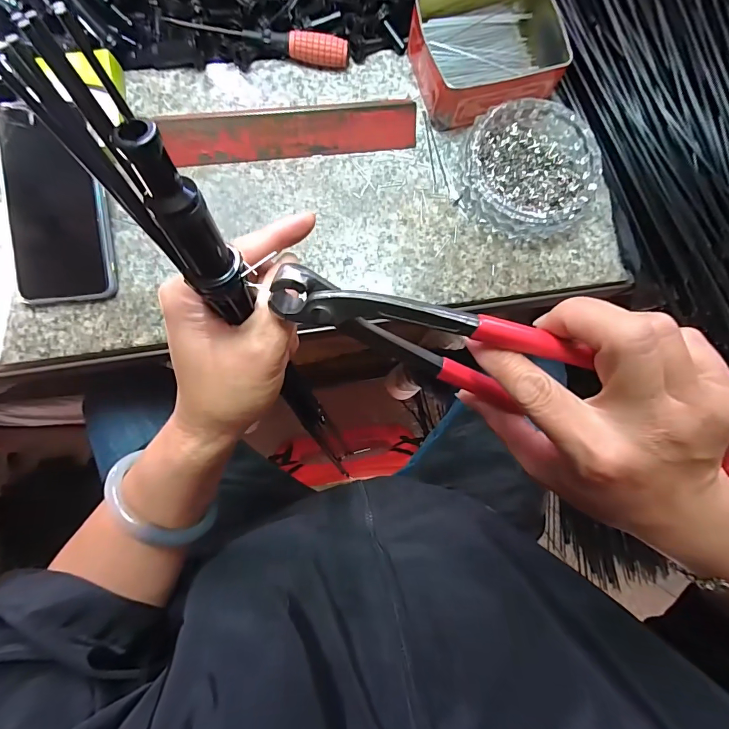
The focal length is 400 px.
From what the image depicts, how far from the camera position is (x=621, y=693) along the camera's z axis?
0.203 m

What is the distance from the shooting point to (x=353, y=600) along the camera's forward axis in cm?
25.0

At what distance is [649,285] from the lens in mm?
375

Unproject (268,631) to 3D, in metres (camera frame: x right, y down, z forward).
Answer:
(-0.054, 0.149, 0.222)

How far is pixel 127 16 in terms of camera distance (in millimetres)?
373

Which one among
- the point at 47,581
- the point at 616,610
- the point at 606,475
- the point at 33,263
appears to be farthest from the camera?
the point at 33,263

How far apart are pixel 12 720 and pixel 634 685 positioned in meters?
0.320

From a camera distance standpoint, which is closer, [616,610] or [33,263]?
[616,610]

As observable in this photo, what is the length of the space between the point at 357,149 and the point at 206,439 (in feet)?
0.982

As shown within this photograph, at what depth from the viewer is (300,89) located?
1.236ft

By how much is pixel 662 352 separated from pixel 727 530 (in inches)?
4.64

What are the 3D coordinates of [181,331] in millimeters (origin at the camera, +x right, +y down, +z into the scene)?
(-87, -16, 190)

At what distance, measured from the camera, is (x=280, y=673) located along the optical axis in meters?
0.200

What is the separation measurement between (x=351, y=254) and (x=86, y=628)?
31.9 centimetres

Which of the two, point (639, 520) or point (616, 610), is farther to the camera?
point (616, 610)

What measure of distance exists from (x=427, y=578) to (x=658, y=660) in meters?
0.135

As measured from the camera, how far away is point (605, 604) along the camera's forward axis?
26.3 centimetres

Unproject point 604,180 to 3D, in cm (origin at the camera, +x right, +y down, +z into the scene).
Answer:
(23.0, -17.7, 38.1)

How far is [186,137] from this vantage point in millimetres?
345

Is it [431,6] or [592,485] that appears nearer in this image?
[592,485]

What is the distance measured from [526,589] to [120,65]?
21.48 inches

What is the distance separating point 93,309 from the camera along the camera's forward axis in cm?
33.4

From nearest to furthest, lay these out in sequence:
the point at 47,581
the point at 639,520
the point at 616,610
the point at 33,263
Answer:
the point at 639,520 < the point at 47,581 < the point at 616,610 < the point at 33,263
